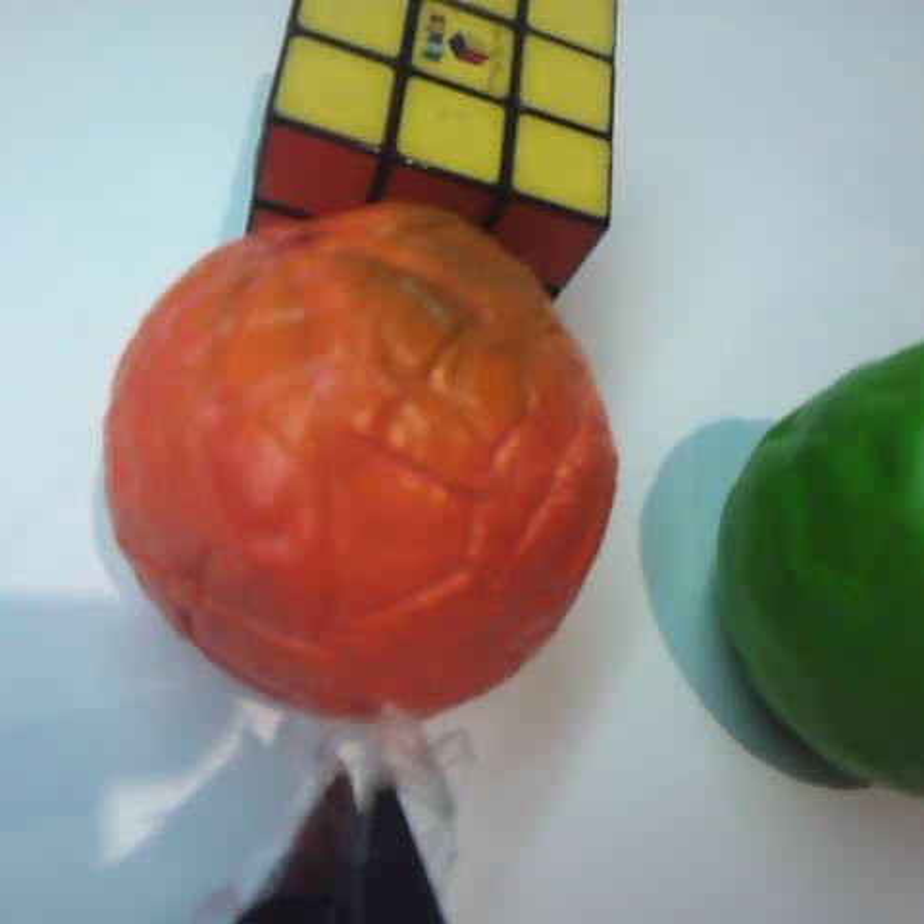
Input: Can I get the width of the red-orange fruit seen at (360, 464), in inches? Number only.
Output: 2.6
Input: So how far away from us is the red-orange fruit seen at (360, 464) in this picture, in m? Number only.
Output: 0.098
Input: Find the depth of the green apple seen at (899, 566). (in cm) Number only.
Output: 13.1
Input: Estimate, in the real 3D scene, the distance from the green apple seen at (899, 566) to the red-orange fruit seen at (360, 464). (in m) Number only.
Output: 0.086
